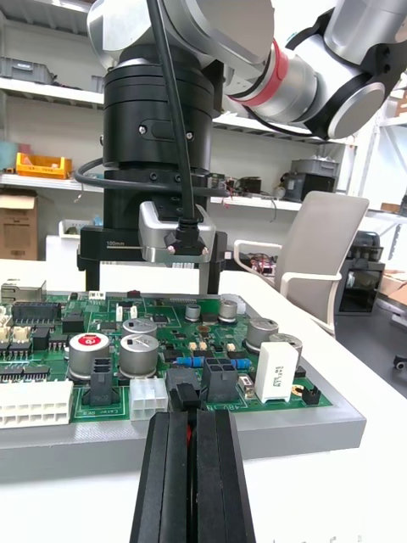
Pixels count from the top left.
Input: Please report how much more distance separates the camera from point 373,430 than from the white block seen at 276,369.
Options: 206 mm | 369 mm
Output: 206 mm
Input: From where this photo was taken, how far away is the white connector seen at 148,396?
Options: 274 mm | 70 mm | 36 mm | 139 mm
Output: 139 mm
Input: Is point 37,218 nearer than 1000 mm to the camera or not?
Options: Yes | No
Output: No
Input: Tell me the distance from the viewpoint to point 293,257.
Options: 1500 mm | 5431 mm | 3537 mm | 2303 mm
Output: 1500 mm
